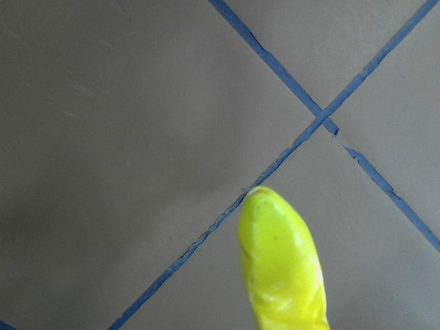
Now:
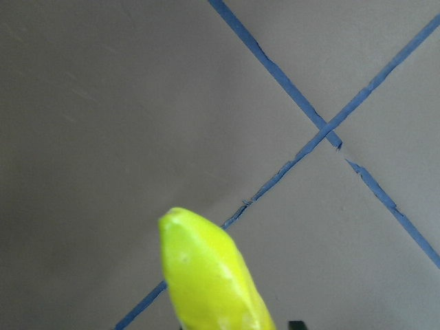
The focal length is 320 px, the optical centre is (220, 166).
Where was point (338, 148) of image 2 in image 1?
[335, 135]
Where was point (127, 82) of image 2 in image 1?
[125, 76]
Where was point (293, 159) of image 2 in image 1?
[290, 146]
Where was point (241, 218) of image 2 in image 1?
[241, 206]
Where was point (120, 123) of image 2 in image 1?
[120, 116]
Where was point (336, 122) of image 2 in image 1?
[332, 109]
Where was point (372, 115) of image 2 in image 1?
[367, 100]
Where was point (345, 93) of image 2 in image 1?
[340, 80]
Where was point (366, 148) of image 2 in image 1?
[362, 134]
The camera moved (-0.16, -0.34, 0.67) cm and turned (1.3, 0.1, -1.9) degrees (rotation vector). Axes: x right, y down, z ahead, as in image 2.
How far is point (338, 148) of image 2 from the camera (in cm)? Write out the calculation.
Same point in image 1: (335, 135)
Lens distortion: small
Without the rotation = (335, 135) rotated by (-1.3, -0.1, 1.9) degrees = (335, 146)
Disparity in x = 335 - 338 = -3 px, too small to triangulate
Estimated depth: about 33.4 cm
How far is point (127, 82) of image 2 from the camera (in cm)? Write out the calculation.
Same point in image 1: (125, 76)
Lens distortion: small
Without the rotation = (125, 76) rotated by (-1.3, -0.1, 1.9) degrees = (128, 81)
Disparity in x = 128 - 127 = 1 px, too small to triangulate
Estimated depth: about 29.3 cm
